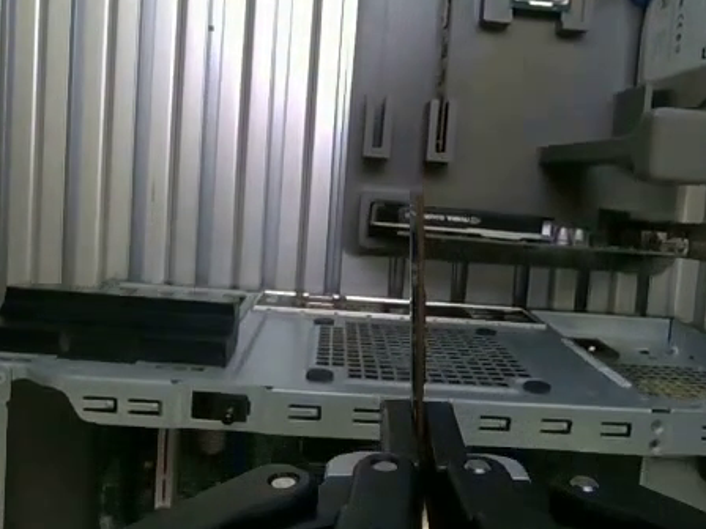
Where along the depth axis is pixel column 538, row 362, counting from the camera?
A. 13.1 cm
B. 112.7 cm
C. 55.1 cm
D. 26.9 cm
D
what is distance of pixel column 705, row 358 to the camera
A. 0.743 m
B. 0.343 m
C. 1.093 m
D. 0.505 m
B
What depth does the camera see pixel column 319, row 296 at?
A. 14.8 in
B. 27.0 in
A
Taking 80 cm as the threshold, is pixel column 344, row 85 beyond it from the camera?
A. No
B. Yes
A
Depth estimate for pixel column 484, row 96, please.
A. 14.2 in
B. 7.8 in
A
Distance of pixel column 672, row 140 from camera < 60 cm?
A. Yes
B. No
A
